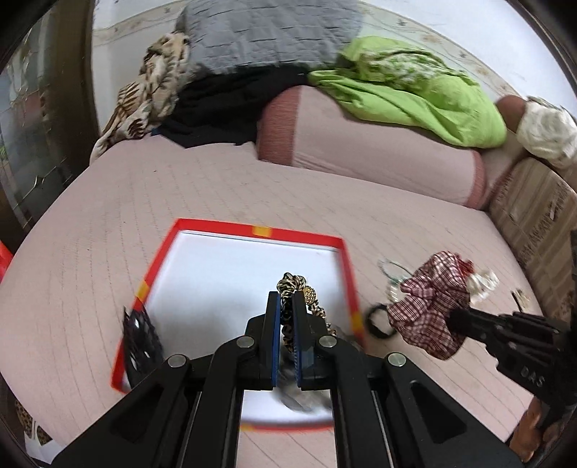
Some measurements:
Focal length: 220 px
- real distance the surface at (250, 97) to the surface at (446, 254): 59.1 centimetres
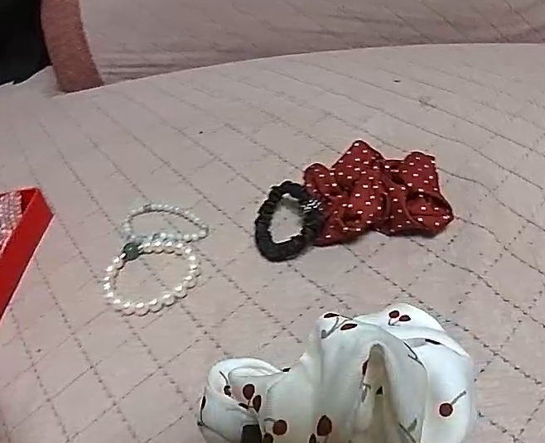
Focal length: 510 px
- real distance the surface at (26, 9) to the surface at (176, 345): 64.5 centimetres
